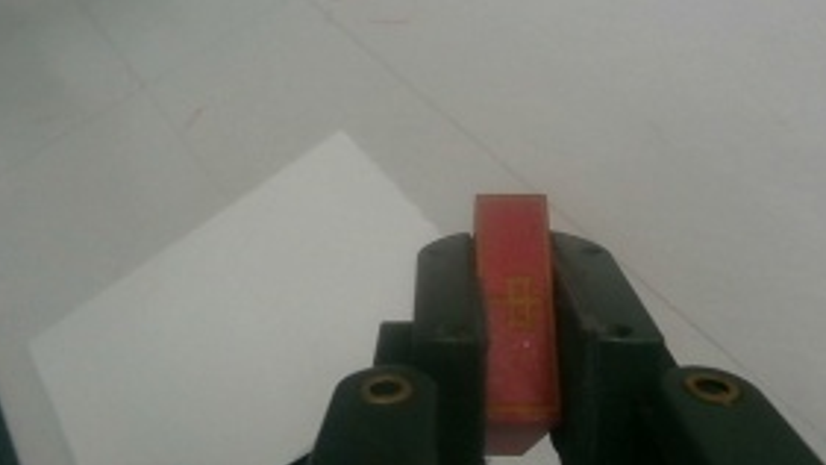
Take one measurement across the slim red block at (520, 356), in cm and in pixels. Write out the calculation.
True size ≈ 4.0 cm
Edge pixels: (510, 196), (526, 452)
Apparent size = √((526 - 510)² + (452 - 196)²) = 256 px
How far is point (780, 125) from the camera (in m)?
0.238
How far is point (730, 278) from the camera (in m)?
0.209
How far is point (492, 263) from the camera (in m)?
0.096
